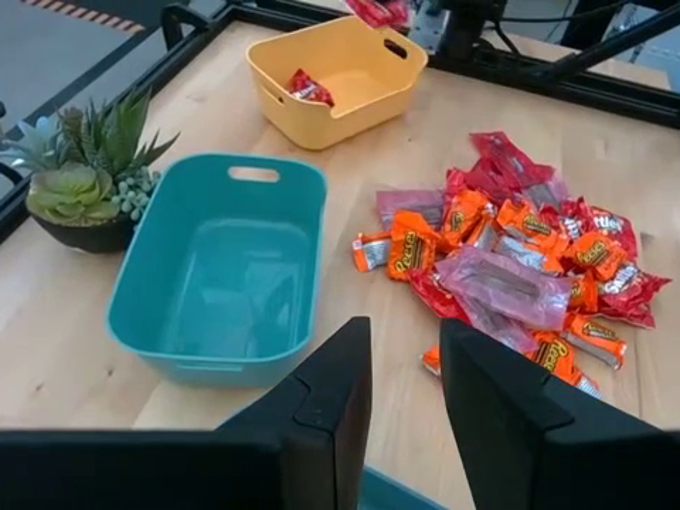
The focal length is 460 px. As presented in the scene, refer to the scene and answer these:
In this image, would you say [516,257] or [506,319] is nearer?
[506,319]

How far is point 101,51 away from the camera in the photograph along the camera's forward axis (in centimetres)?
229.2

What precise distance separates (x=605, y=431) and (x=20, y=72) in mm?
2679

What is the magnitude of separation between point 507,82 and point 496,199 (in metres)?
0.276

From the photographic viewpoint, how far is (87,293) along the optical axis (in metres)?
0.426

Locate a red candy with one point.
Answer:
[310, 92]

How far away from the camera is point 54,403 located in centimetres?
36.5

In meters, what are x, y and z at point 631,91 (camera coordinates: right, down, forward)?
(0.451, -0.254, 0.678)

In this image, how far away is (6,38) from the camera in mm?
2307

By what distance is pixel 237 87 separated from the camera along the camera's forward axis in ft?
2.095

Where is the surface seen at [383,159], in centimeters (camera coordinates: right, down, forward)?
(5.4, -11.8, 56.7)

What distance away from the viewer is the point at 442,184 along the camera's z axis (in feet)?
1.792

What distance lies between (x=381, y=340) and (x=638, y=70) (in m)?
0.697

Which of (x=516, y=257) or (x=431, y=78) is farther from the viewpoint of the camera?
(x=431, y=78)

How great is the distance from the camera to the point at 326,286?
44.6 centimetres

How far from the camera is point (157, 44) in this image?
92.97 inches

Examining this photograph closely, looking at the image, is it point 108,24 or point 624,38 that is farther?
point 108,24

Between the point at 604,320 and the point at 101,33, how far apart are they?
2.715 m
